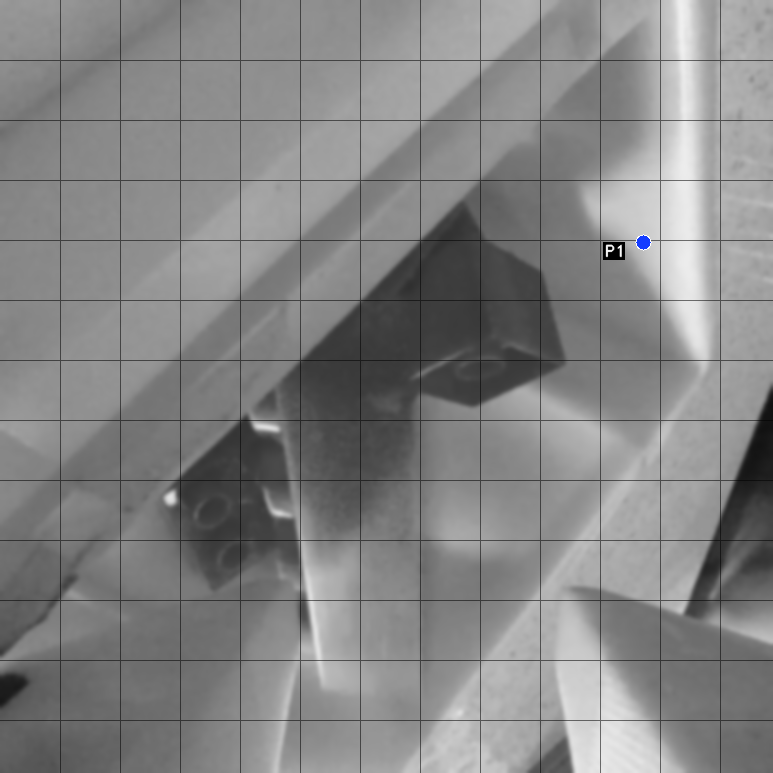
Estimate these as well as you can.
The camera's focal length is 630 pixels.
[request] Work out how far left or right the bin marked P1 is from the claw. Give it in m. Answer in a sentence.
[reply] The sideways correction needed to align the end effector with the bin marked P1 is 0.051 m right.
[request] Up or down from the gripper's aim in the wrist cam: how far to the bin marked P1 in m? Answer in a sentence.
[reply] Viewed through the wrist-mounted camera, the bin marked P1 is displaced vertically from the gripper's boresight by 0.036 m up.
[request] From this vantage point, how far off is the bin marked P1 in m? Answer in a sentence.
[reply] The bin marked P1 appears at a camera distance of 0.147 m.
